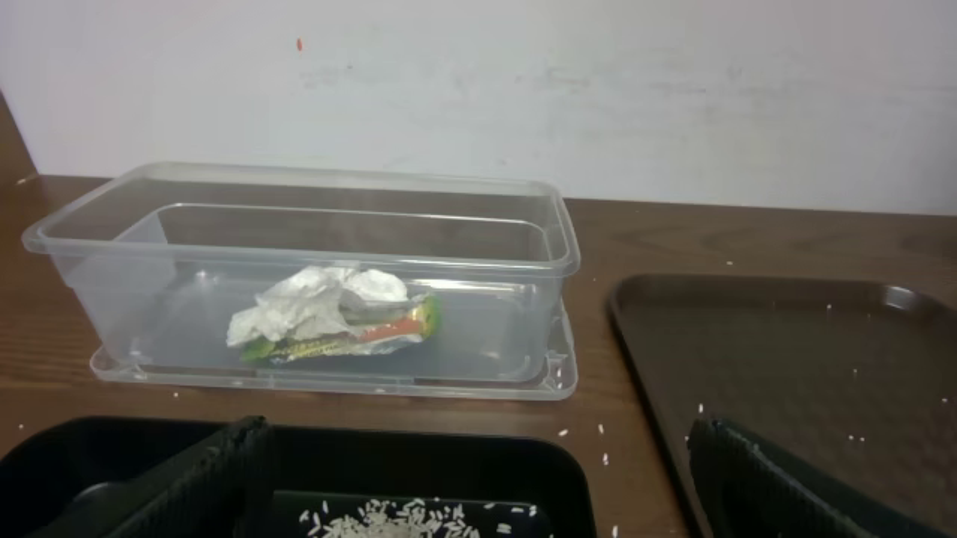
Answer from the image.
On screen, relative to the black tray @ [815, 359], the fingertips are lower.
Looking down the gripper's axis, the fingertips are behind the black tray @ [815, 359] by 22.8 cm.
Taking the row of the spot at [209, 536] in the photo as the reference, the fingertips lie above it.
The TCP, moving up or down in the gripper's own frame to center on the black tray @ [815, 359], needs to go 14.9 cm down.
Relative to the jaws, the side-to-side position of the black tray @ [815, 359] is 25.3 cm right.
